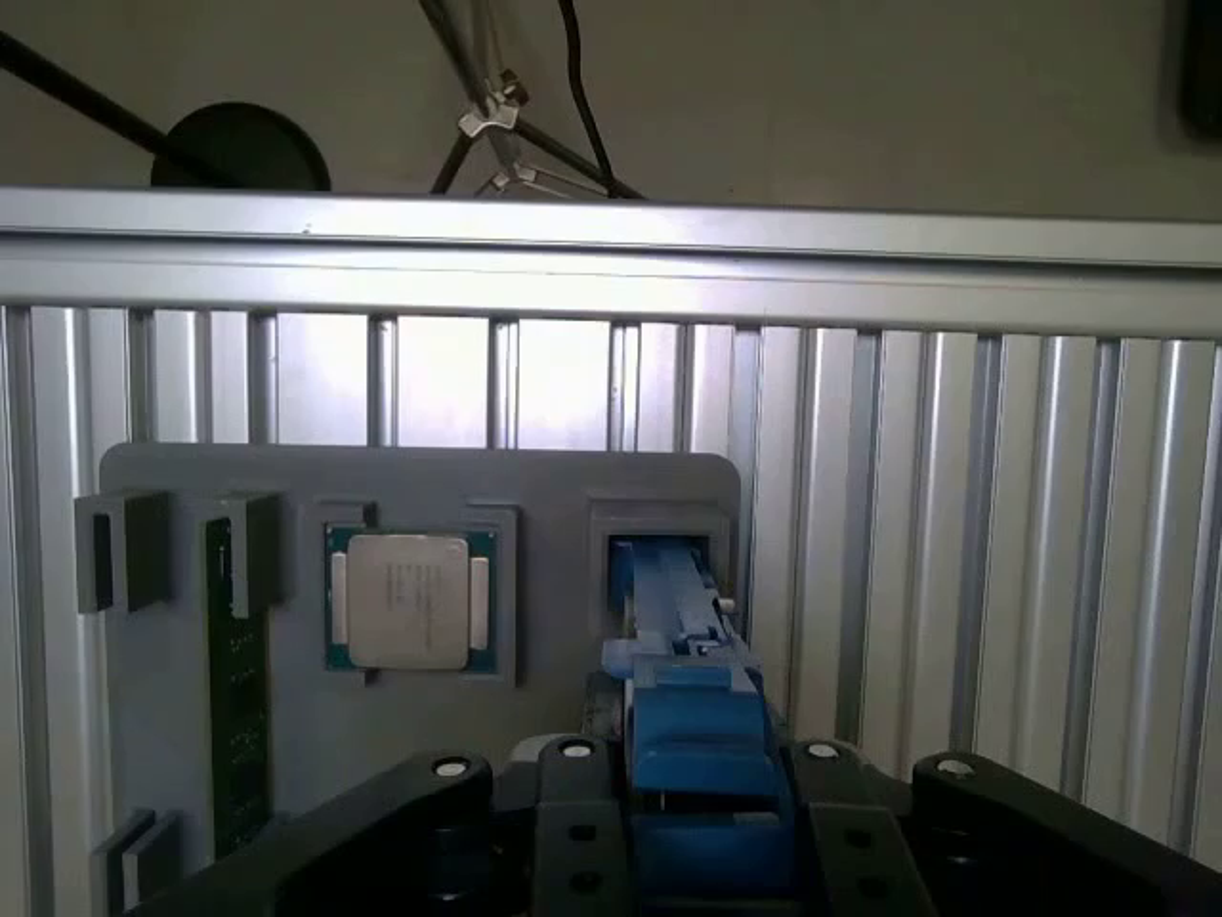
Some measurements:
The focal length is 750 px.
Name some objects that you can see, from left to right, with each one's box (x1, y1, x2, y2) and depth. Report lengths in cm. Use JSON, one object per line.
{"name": "green RAM module", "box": [204, 520, 271, 860], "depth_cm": 22.7}
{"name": "metal tripod stand", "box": [420, 0, 643, 199], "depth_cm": 67.3}

